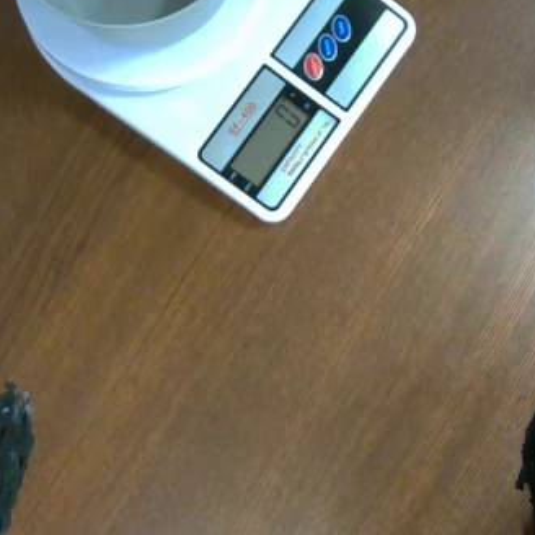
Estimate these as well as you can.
**State whether the scale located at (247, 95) appears left or right of the gripper.**
Left

**How far should the end effector advance along its axis to be level with the scale (inches)?**
~9.5 in

**Gripper-frame vertical error to the scale (inches)?**
Up: 0.5 in

